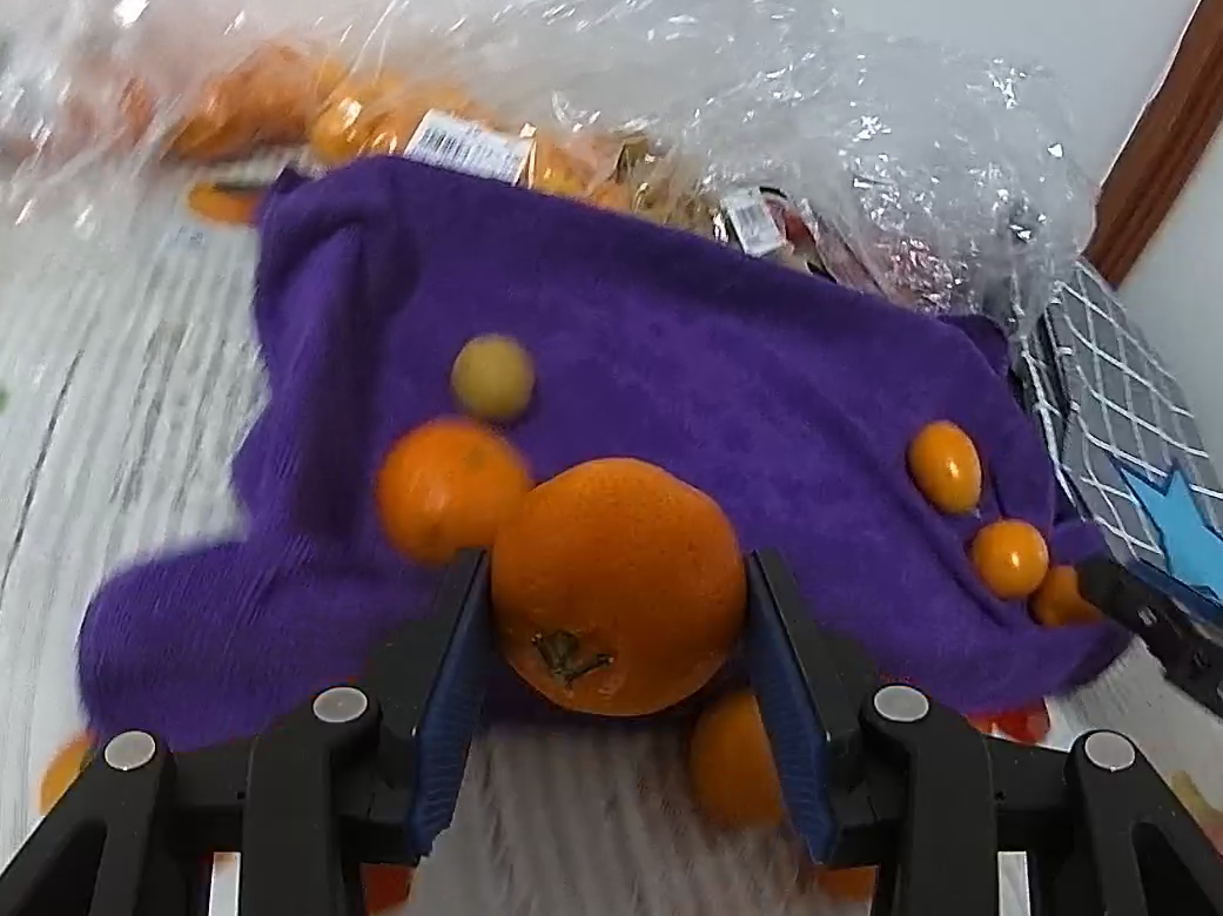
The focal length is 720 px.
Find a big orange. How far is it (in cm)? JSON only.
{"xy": [619, 585], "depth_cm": 10.2}
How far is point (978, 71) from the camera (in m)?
0.328
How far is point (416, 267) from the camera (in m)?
0.275
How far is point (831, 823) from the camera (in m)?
0.065
